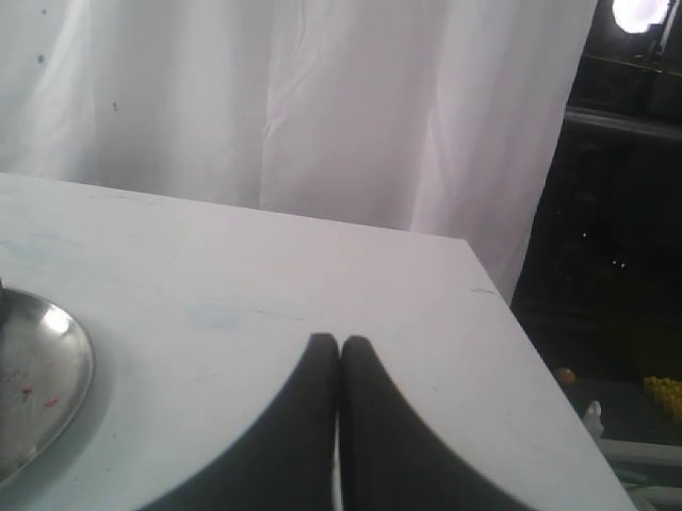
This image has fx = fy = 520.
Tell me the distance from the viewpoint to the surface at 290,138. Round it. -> 30 in
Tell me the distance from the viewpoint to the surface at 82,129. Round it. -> 30 in
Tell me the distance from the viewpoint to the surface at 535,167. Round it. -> 31 in
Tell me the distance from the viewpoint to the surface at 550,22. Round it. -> 28 in
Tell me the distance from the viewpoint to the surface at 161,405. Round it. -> 16 in
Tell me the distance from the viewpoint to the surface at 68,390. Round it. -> 16 in
